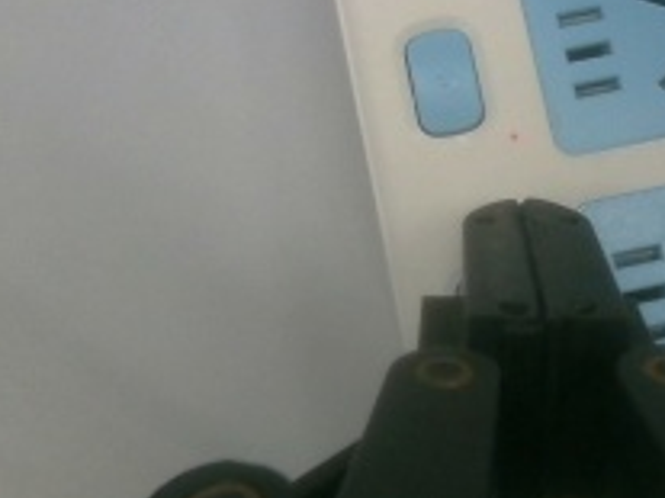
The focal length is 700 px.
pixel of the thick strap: No thick strap in this image.
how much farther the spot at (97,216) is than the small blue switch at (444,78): 1.6 in.
